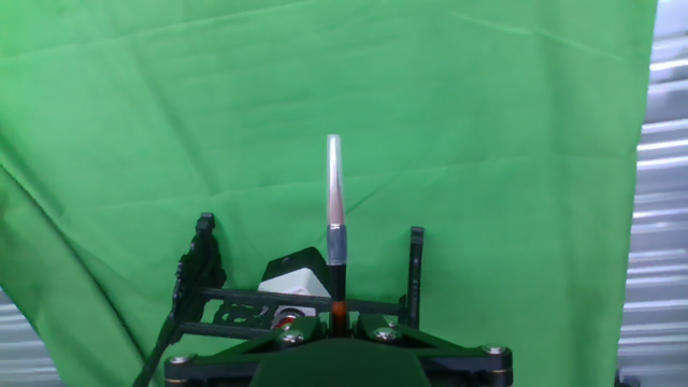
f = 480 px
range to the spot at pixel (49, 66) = 48 cm
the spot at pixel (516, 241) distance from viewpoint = 53 cm
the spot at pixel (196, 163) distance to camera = 53 cm
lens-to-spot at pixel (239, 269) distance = 61 cm
